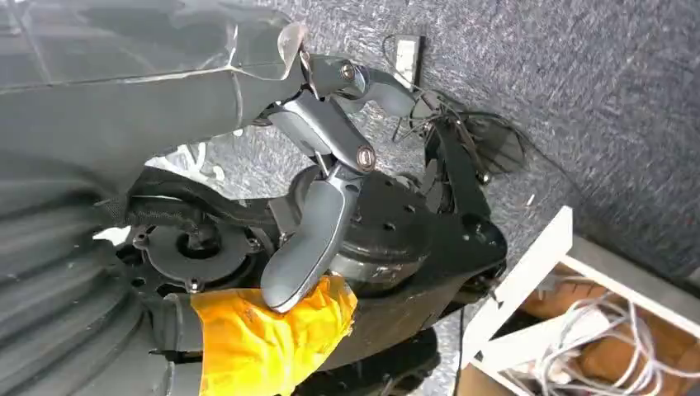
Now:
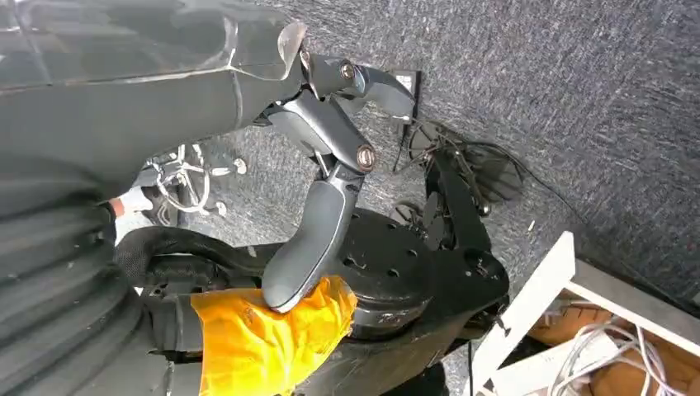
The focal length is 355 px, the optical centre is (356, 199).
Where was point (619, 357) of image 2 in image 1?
[610, 332]
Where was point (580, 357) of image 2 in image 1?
[571, 331]
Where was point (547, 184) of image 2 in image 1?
[549, 157]
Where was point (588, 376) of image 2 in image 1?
[577, 349]
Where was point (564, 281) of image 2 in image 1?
[560, 255]
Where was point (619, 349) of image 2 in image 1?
[610, 324]
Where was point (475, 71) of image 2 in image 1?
[481, 37]
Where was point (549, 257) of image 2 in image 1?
[546, 232]
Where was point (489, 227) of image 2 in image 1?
[488, 199]
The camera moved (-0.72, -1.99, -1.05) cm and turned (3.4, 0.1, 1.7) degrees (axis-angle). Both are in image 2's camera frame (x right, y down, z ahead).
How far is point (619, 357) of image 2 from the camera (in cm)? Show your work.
Same point in image 1: (610, 332)
Lens distortion: small
Corrected for the turn = (610, 332) rotated by (-3.4, -0.1, -1.7) degrees = (619, 349)
Shift in y = 349 - 357 = -8 px, too small to triangulate
Depth by eye ≈ 60.9 cm
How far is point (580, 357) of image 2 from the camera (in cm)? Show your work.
Same point in image 1: (571, 331)
Lens distortion: small
Corrected for the turn = (571, 331) rotated by (-3.4, -0.1, -1.7) degrees = (579, 349)
Shift in y = 349 - 357 = -8 px, too small to triangulate
Depth by eye ≈ 63.5 cm
